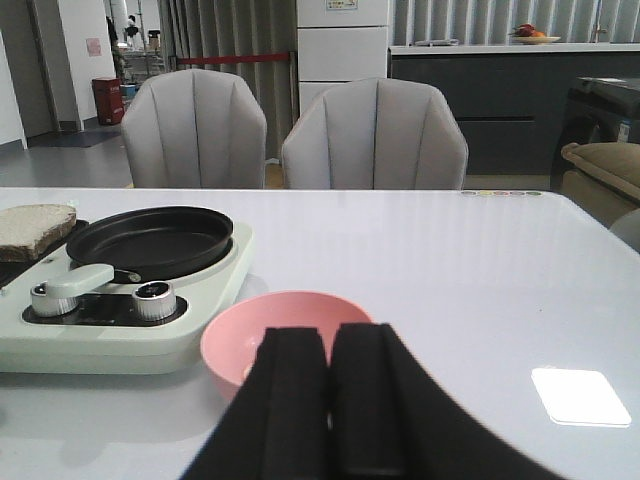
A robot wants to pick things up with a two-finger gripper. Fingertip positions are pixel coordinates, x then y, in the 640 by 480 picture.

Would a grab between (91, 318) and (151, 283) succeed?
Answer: No

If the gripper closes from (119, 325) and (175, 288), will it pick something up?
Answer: Yes

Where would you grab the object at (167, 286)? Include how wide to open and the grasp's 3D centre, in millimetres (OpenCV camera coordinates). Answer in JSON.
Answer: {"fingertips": [[119, 313], [190, 300]], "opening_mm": 54, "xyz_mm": [-130, 63, 400]}

